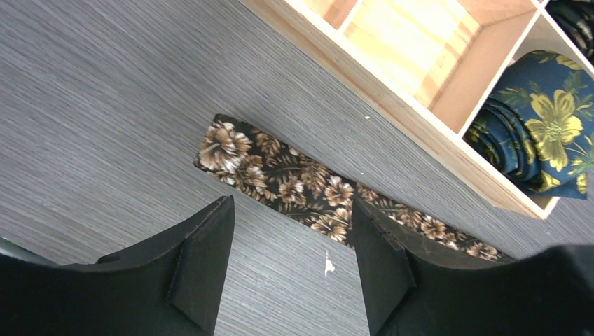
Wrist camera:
the fabric at (531, 131) offset left or right of the jaws: 158 mm right
the pale wooden compartment tray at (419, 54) from gripper fingertips: 175 mm
fingertips to the fabric at (531, 131) along approach axis: 65 mm
